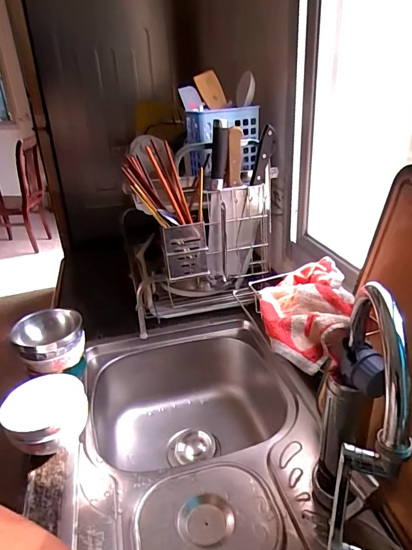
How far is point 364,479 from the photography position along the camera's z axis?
1.504 ft

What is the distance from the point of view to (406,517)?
0.47m

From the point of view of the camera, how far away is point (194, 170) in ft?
2.65

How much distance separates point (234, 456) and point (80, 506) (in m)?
0.23

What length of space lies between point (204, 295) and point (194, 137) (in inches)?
14.22

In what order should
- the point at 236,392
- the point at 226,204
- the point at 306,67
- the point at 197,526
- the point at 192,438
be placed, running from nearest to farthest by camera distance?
the point at 197,526 < the point at 306,67 < the point at 226,204 < the point at 192,438 < the point at 236,392

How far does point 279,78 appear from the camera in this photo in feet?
2.38

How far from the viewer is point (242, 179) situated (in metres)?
0.80

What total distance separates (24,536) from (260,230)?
64.7 centimetres

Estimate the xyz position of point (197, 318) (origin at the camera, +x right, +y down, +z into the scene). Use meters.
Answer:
(-0.021, 0.105, 0.947)

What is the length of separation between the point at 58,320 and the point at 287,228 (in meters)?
0.51

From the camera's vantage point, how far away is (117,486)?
58.1 centimetres

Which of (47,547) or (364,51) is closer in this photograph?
(47,547)

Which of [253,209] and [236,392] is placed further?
[236,392]

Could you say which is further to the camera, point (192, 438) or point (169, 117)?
point (169, 117)

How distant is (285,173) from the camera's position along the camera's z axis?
2.651 ft

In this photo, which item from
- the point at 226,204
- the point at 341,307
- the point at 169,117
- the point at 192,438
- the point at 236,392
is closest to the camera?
the point at 341,307

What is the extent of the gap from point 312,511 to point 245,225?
50.0 centimetres

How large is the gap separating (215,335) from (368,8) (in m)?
0.71

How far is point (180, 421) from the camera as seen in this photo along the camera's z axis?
3.044 feet

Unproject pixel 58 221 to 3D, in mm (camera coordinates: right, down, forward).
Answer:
(-511, -186, 1370)

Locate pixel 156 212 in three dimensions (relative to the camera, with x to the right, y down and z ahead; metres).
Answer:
(-0.090, -0.114, 0.725)

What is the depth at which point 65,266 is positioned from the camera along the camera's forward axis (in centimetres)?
142.0
